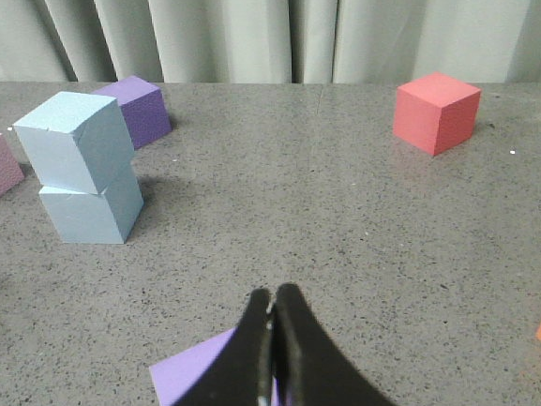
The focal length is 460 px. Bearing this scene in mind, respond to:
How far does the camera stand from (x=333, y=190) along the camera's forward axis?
467 mm

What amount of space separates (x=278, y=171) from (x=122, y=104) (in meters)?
0.190

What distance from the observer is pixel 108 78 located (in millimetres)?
744

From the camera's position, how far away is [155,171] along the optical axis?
20.36 inches

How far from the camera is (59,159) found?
375mm

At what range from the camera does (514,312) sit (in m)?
0.342

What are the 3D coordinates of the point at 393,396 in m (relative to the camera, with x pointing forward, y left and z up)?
(0.303, -0.080, -0.125)

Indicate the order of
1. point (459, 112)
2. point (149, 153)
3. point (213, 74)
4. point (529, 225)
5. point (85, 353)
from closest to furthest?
point (85, 353) → point (529, 225) → point (459, 112) → point (149, 153) → point (213, 74)

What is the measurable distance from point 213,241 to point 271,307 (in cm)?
32.8

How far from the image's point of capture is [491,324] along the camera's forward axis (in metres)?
0.336

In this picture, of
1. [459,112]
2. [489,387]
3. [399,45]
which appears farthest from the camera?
[399,45]

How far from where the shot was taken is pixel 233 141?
0.555 m

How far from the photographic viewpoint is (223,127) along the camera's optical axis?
1.908 feet

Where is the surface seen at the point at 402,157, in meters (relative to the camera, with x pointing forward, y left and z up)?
(0.501, -0.144, 0.049)

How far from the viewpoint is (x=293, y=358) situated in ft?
0.268

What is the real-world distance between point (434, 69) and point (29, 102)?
22.96 inches

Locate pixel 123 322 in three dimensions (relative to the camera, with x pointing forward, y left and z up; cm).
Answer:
(36.4, 11.5, -9.3)

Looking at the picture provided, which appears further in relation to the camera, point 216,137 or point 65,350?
point 216,137

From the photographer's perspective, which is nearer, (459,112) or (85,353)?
(85,353)

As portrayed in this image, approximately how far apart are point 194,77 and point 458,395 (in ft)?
1.838

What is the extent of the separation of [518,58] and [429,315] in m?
0.424

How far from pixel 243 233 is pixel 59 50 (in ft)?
1.605

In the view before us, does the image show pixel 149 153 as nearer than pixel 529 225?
No
